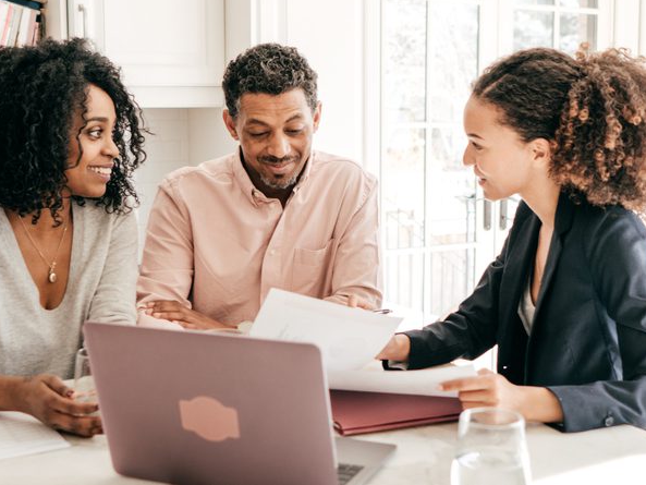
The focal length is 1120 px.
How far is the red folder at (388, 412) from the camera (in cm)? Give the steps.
Endpoints: (330, 408), (459, 415)
Real size: about 17.9 cm
Size in the image = sqrt((459 - 330)^2 + (415 - 408)^2) = 129 px
Depth = focal length * real size / size in the image = 1120 * 17.9 / 129 = 155.4 cm
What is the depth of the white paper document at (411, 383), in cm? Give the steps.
Endpoints: (326, 375), (474, 375)
Real size: about 20.9 cm
Size in the image = 474 - 326 = 148 px
Depth = focal length * real size / size in the image = 1120 * 20.9 / 148 = 158.2 cm
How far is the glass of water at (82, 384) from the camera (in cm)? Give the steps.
Endpoints: (81, 347), (94, 414)
Real size: about 10.9 cm
Size in the image = sqrt((94 - 81)^2 + (414 - 347)^2) = 68 px
Depth = focal length * real size / size in the image = 1120 * 10.9 / 68 = 179.5 cm
